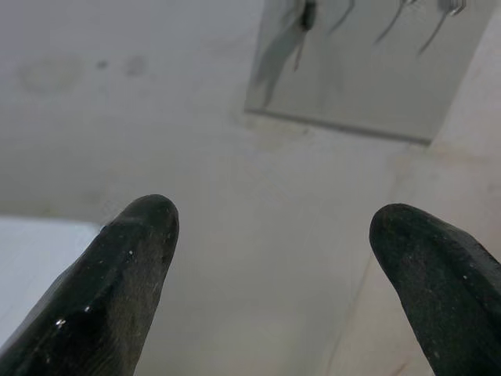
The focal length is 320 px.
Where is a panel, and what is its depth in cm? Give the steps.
Pixel: (352, 78)
Edge pixels: (257, 39), (466, 73)
Span in pixels = sqrt((466 - 257)**2 + (73 - 39)**2) = 212 px
Actual span ~ 29.0 cm
Depth = focal length * actual span / span in pixels = 320 * 29.0 / 212 = 43.8 cm
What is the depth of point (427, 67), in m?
0.422
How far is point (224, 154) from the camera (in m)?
0.458
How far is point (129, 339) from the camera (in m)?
0.068
